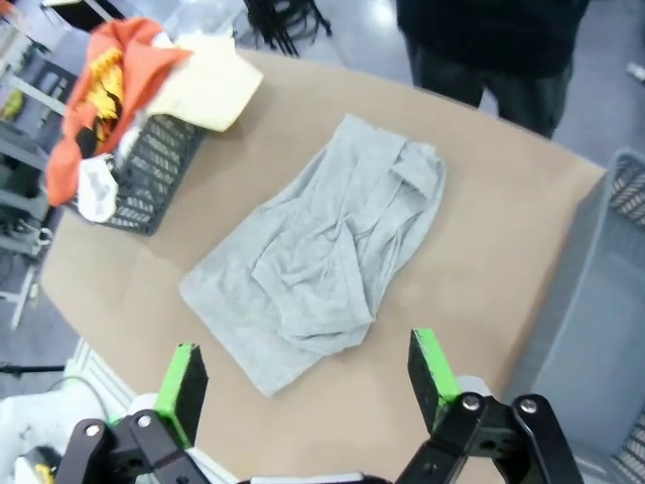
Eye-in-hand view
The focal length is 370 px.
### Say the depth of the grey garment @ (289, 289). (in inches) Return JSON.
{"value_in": 17.1}

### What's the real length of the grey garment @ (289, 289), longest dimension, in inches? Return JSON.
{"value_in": 13.9}

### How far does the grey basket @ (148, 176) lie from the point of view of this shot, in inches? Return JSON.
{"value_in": 19.0}

